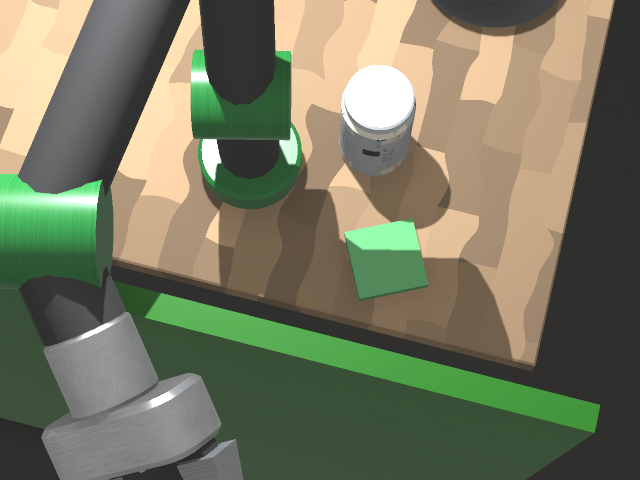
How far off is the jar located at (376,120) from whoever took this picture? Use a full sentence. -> The estimated depth of the jar located at (376,120) from the camera is 1.22 m.
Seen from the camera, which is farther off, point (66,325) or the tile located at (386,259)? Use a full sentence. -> Of point (66,325) and the tile located at (386,259), the more remote from the camera is the tile located at (386,259).
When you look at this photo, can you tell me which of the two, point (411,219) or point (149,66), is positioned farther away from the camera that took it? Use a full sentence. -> Out of point (411,219) and point (149,66), the one further from the camera is point (411,219).
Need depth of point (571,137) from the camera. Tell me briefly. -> Along the camera's viewing axis, point (571,137) is 1.35 m out.
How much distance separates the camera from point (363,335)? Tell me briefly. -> The image puts point (363,335) at a depth of 2.06 m.
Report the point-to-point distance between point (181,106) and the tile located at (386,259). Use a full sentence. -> The estimated distance from the tile located at (386,259) to point (181,106) is 0.26 m.
